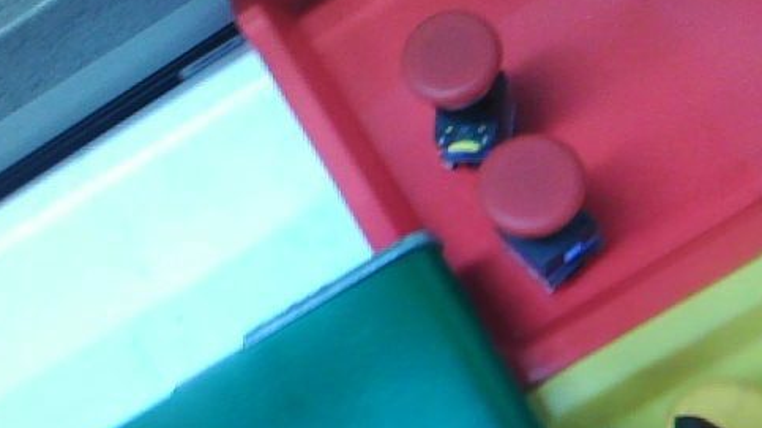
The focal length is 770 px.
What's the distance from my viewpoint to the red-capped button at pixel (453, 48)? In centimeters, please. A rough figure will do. ~29 cm
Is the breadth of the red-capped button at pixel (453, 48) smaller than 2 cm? Nope
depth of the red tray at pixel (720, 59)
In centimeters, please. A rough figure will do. ~34 cm
